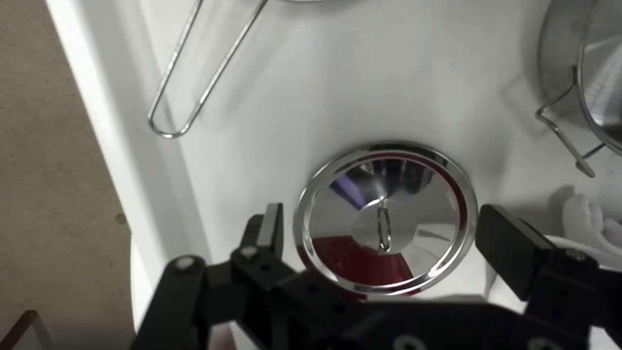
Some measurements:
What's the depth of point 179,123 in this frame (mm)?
185 millimetres.
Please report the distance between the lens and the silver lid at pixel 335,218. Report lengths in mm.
197 millimetres.
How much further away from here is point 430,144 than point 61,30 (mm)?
42 millimetres.
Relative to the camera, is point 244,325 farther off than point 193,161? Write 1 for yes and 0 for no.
0
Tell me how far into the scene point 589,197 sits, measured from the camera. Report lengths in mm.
189 millimetres.
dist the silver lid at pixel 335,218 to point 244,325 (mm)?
92 millimetres.
